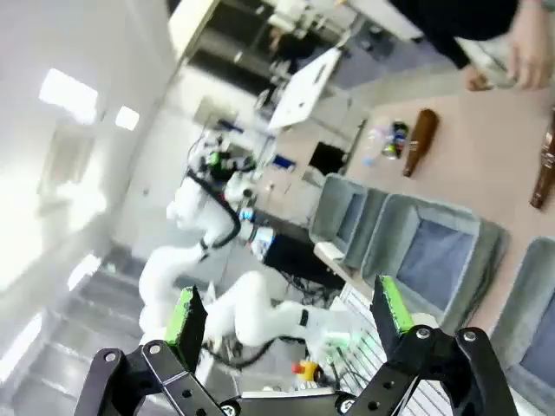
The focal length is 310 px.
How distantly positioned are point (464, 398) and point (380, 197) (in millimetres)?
747

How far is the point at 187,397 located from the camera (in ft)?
0.25

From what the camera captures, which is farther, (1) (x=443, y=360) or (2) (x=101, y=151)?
(2) (x=101, y=151)

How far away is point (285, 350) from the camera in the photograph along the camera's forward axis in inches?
123.05

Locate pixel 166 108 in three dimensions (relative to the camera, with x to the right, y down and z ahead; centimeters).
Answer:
(-193.3, -182.6, 508.3)

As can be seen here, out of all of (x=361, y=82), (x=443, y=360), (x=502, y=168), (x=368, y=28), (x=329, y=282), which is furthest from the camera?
(x=361, y=82)

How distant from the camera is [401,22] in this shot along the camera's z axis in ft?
7.74

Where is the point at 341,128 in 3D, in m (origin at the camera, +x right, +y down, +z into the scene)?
(0.571, -0.761, 2.733)

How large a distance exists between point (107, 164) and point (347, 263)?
3650mm

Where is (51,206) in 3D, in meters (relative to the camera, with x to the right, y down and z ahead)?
(-2.032, -0.064, 2.348)

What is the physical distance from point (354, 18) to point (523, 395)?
195.40 inches

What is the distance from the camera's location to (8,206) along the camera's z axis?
164.2 cm

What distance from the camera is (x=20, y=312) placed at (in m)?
2.05

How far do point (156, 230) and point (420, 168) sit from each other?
5099 mm

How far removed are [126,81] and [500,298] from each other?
3.83 metres

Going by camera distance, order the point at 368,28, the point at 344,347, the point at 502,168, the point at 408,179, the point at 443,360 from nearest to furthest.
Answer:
the point at 443,360, the point at 502,168, the point at 408,179, the point at 344,347, the point at 368,28

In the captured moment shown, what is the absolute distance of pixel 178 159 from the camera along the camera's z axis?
523.5 cm

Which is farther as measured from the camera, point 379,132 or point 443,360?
point 379,132

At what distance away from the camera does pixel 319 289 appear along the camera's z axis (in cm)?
233.7

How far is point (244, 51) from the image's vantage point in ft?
16.84

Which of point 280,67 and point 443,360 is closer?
point 443,360

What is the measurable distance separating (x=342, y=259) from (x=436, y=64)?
227.6 centimetres

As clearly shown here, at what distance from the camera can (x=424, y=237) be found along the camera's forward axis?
0.67 meters
